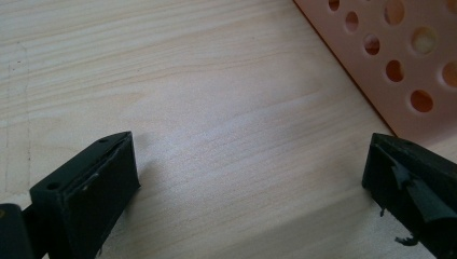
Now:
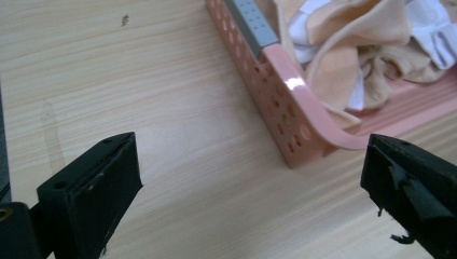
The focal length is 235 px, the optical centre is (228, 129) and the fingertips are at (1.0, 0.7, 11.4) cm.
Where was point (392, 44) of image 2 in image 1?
out of view
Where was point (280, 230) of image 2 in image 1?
out of view
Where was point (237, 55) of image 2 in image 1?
out of view
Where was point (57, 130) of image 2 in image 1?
[28, 81]
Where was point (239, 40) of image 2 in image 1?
out of view
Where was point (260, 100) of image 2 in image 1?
[340, 46]
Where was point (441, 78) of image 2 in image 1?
out of view
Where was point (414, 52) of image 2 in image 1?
out of view
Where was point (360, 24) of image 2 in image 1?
out of view
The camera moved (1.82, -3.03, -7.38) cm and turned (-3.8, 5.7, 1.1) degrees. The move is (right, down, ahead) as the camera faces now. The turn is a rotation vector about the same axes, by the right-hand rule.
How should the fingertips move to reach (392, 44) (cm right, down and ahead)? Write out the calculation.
In image 1: out of view, so can't triangulate
Depth ≈ 18.6 cm
Right of the camera ≈ 13.2 cm
Down from the camera ≈ -6.8 cm
From the fingertips = (right, down, depth) - fingertips = (13.2, -6.8, 18.6) - (1.0, 0.7, 11.4) = (12.2, -7.5, 7.2) cm
Is that point where the fingertips would close? no
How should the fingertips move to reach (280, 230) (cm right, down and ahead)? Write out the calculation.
In image 1: out of view, so can't triangulate
Depth ≈ 16.6 cm
Right of the camera = (x - centre x) × depth / focal length = (280 - 228) × 16.6 / 235 = 3.7 cm
Down from the camera = (y - centre y) × depth / focal length = (230 - 129) × 16.6 / 235 = 7.1 cm
From the fingertips = (right, down, depth) - fingertips = (3.7, 7.1, 16.6) - (1.0, 0.7, 11.4) = (2.7, 6.4, 5.2) cm
Is that point where the fingertips would close? no
